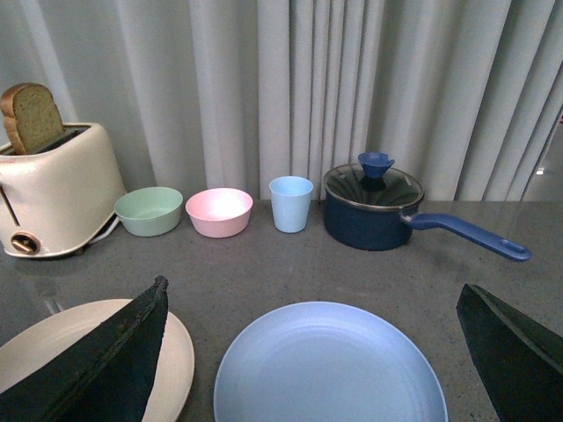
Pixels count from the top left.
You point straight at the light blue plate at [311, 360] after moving 1.0 inches to the right and 10.5 inches down.
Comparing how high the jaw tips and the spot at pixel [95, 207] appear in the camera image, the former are lower.
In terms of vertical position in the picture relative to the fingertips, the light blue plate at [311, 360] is further down.
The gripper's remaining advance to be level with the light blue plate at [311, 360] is 7.1 inches.
